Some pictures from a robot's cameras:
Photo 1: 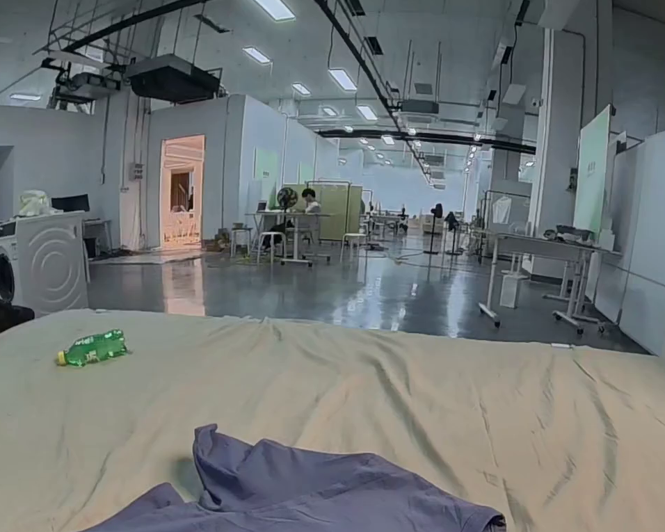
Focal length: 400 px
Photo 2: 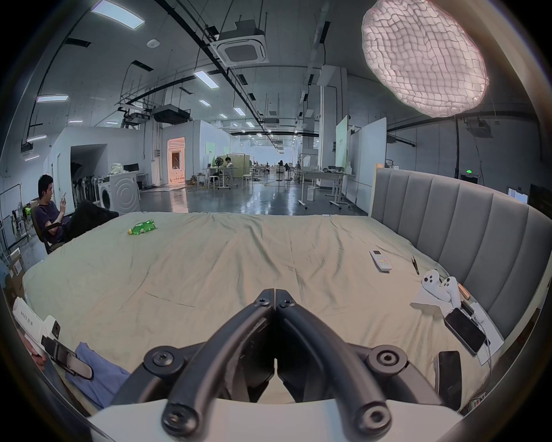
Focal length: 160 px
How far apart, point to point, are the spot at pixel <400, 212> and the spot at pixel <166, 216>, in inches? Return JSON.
{"estimate_in": 56.4}
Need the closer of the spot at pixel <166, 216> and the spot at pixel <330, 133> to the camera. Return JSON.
{"estimate": "spot at pixel <166, 216>"}
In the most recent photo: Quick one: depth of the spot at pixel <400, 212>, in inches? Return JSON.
{"estimate_in": 27.9}
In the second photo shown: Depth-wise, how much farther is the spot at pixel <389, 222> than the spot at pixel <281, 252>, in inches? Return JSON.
{"estimate_in": 8.4}
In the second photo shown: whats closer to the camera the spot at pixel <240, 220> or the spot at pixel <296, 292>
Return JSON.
{"estimate": "spot at pixel <296, 292>"}
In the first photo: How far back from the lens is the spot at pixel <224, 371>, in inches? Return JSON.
{"estimate_in": 27.5}
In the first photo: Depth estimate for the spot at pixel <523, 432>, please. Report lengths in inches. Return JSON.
{"estimate_in": 18.8}
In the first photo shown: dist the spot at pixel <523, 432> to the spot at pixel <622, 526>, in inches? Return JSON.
{"estimate_in": 8.4}
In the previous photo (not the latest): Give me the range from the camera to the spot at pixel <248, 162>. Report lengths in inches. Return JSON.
{"estimate_in": 282.0}
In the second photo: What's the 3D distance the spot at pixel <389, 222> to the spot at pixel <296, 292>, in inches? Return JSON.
{"estimate_in": 29.7}
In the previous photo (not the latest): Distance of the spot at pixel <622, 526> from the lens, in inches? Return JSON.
{"estimate_in": 10.6}
